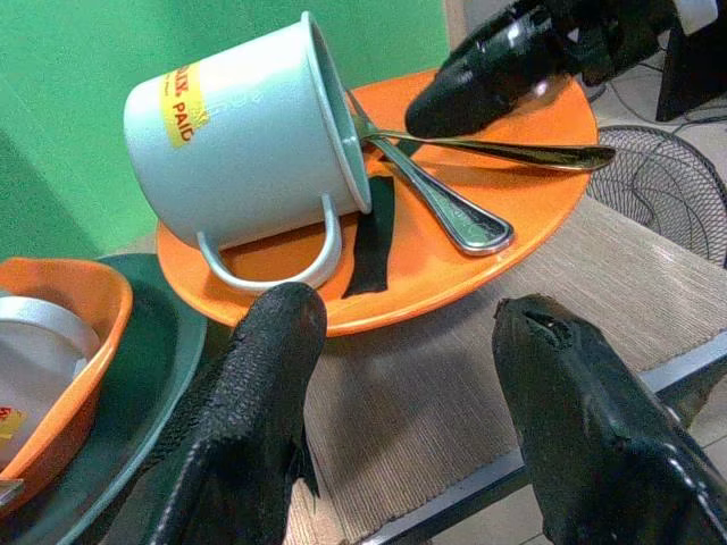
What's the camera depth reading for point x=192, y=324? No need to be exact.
24 cm.
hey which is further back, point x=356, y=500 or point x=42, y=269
Point x=42, y=269.
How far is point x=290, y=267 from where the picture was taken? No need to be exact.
19 cm.
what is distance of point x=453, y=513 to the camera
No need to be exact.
17 cm.
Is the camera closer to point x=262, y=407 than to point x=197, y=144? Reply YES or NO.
YES.
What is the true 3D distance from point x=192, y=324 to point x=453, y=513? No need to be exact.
16 cm.
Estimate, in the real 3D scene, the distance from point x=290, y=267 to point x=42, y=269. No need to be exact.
17 cm.
